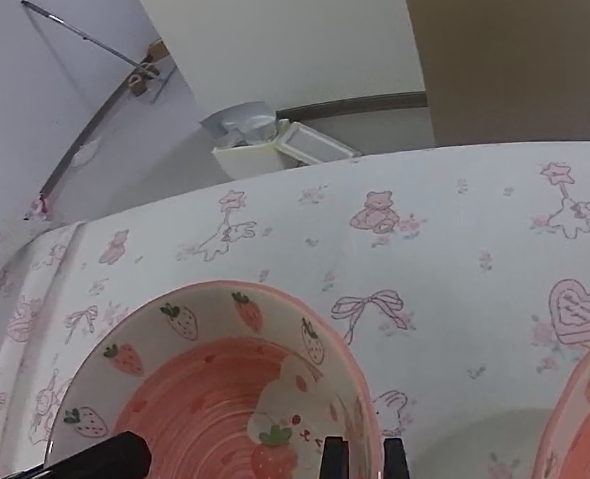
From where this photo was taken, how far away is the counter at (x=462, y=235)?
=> 7.6 in from the camera.
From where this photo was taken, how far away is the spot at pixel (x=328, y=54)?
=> 56.4 in from the camera.
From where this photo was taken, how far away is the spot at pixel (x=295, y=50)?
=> 56.9 in from the camera.
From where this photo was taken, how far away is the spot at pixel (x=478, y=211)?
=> 7.8 in from the camera.
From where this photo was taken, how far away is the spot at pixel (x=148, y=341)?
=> 5.6 in from the camera.
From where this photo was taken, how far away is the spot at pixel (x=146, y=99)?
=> 100.9 in from the camera.
